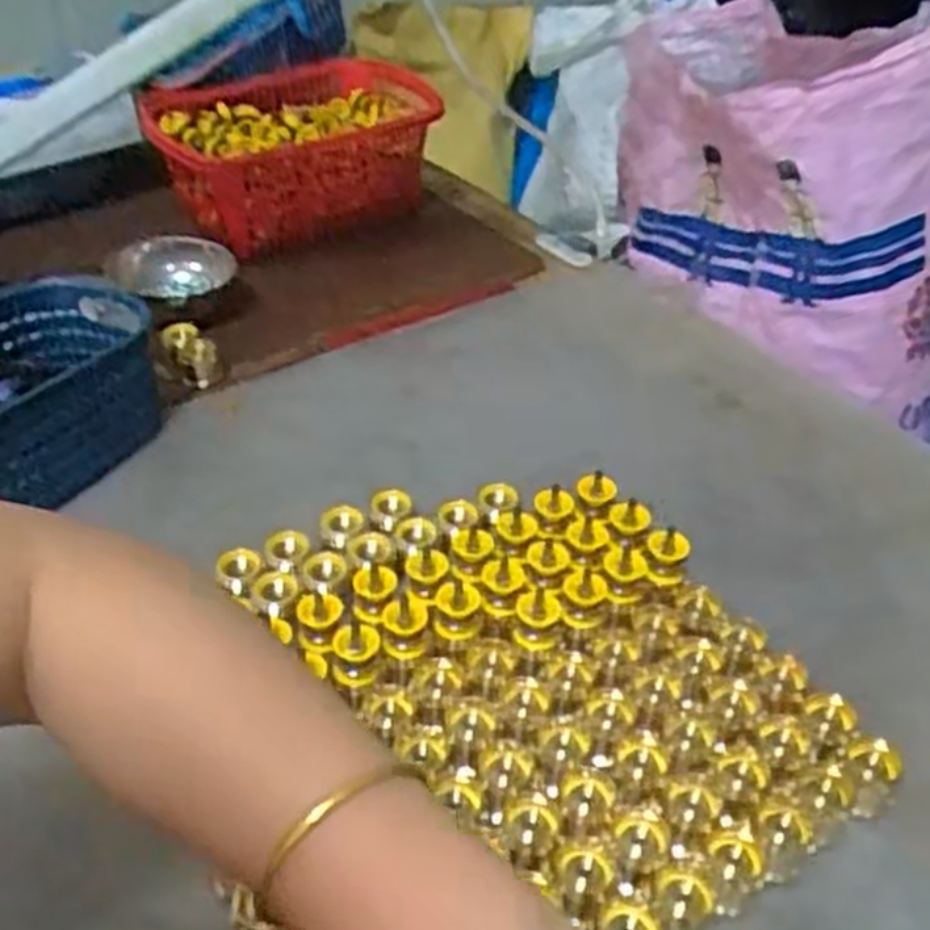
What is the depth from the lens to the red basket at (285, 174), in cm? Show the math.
Edges: (162, 161), (444, 112)
Real span across the line of sight ≈ 29.0 cm
Span in the image = √((444 − 162)² + (161 − 112)²) = 286 px
Focal length ≈ 980 px
Depth = focal length × real span / span in the image = 980 × 29.0 / 286 = 99.4 cm
